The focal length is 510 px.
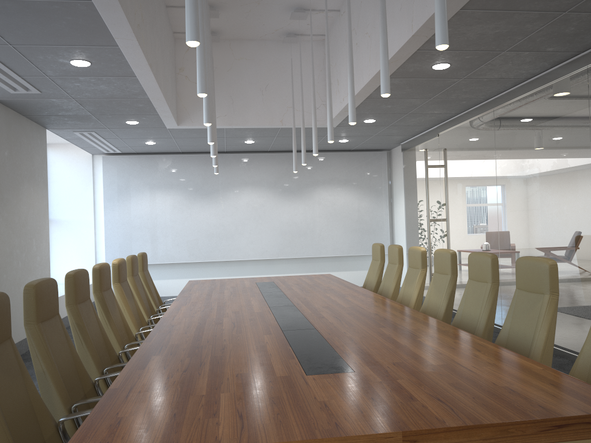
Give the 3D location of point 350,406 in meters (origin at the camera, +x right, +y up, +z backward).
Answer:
(0.24, -0.81, -2.22)

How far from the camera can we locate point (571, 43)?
5332 millimetres

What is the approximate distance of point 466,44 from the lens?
5.24 m

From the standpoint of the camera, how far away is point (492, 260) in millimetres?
4391

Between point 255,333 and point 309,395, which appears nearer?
point 309,395

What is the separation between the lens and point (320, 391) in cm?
244

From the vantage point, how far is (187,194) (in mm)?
11709

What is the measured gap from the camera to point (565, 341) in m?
6.15

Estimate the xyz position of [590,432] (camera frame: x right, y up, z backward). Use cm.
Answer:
(118, -85, -204)

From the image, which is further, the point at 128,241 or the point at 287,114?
the point at 128,241

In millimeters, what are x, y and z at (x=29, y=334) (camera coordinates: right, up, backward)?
(-1613, -683, -3100)

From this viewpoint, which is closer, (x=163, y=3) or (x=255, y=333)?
(x=255, y=333)

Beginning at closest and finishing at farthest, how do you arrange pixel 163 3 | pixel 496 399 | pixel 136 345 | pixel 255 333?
pixel 496 399, pixel 255 333, pixel 136 345, pixel 163 3

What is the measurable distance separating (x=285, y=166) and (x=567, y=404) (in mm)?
10178

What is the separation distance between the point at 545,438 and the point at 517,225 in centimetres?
554

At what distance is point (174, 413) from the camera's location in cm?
222

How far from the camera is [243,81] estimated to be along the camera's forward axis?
8.94 metres

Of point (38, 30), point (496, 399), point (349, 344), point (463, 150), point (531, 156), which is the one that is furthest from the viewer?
point (463, 150)

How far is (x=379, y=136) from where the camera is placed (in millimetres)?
10528

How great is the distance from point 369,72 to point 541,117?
226 cm

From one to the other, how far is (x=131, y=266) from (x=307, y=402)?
4.52 metres

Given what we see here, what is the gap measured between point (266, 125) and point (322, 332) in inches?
228

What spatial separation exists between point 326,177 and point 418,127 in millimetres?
3027
